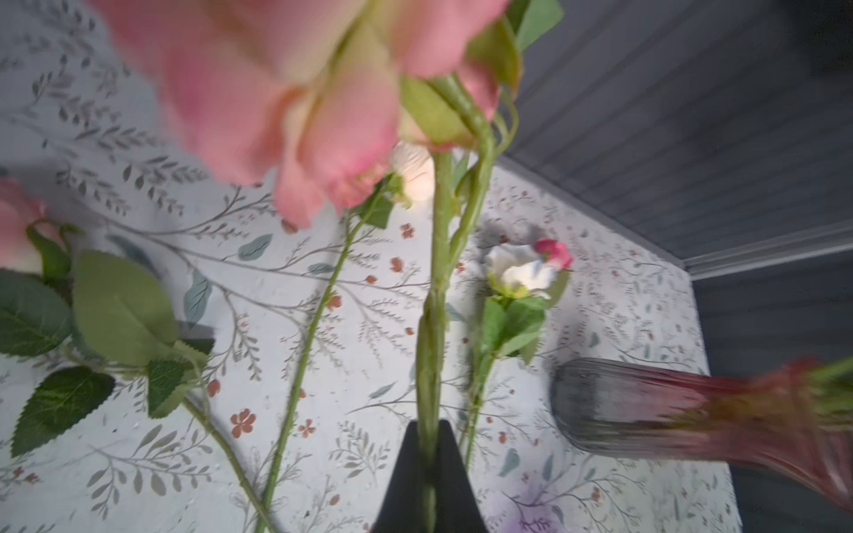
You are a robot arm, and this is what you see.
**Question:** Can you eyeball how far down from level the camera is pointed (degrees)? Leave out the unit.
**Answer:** 56

